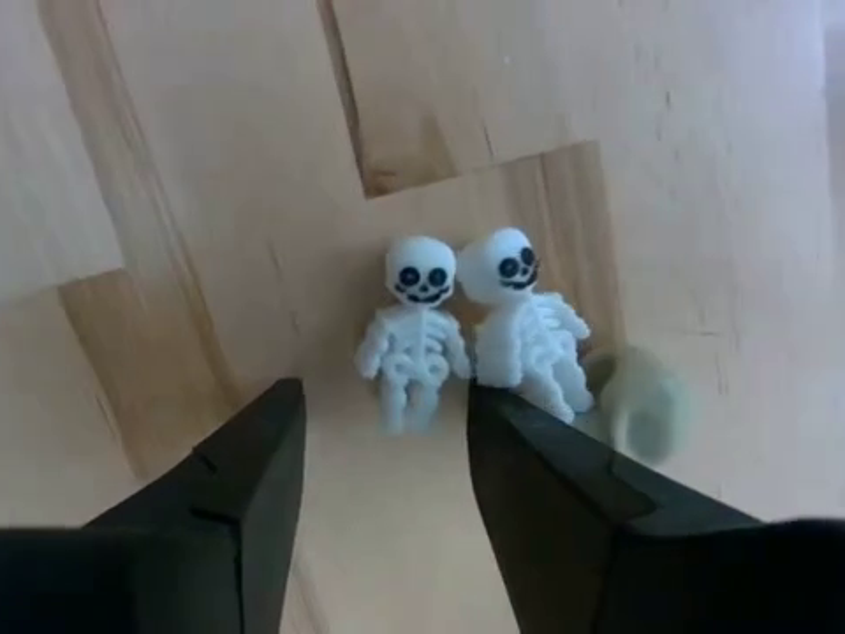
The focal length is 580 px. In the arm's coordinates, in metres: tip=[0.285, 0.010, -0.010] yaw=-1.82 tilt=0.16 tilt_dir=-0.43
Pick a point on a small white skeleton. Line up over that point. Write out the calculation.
Small white skeleton: pixel (411, 349)
Where the gripper would land: (400, 413)
Error right in the image ≈ 0.001 m
Error up in the image ≈ 0.015 m
Image right, in the arm's axes = (cos(yaw), sin(yaw)) = (cos(-1.82), sin(-1.82)) = (-0.247, -0.969)
Image up, in the arm's axes = (-sin(yaw), cos(yaw)) = (0.969, -0.247)
Move = error right × image right + error up × image up = 0.001 × (-0.247, -0.969) + 0.015 × (0.969, -0.247) = (0.014, -0.005) m
New position = tip + move = (0.285, 0.010) + (0.014, -0.005) = (0.299, 0.005) m
Length of the move = √(0.014² + (-0.005)²) = 0.015 m
Lined up to begin with (within 0.02 m)? 0.015 < 0.02, so yes
